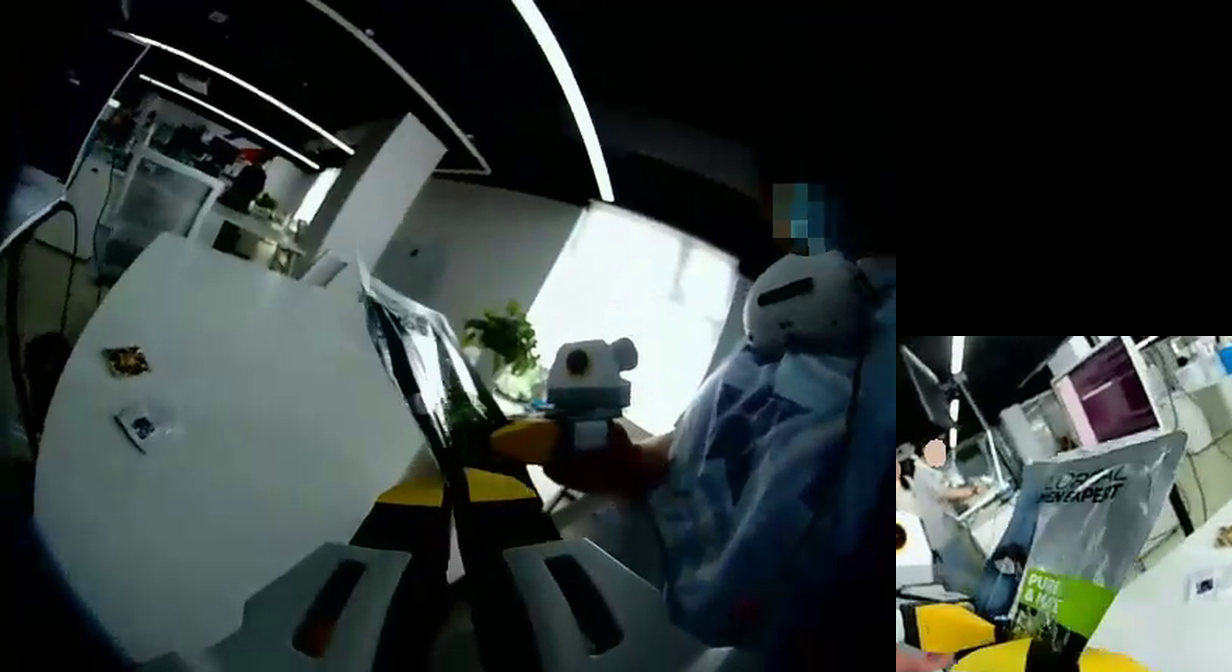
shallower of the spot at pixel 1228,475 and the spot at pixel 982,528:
spot at pixel 982,528
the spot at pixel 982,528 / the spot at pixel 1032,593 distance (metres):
1.6
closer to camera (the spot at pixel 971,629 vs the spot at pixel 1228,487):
spot at pixel 971,629
